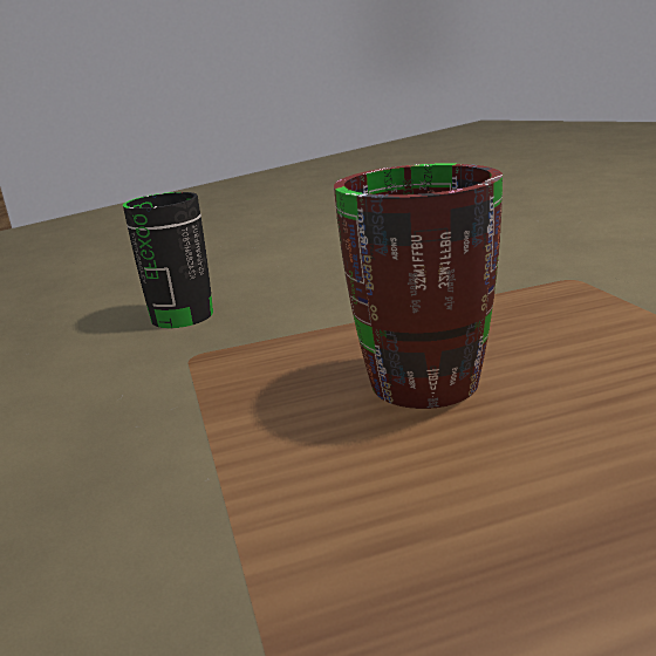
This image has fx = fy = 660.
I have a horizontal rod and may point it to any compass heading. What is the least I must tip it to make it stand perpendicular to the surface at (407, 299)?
5°.
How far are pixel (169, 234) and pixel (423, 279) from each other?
203 millimetres.
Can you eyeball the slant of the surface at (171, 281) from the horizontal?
88°.
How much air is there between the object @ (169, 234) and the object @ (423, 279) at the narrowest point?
139 millimetres.
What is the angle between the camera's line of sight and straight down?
67°.
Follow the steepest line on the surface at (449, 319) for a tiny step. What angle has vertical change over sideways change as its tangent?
84°.
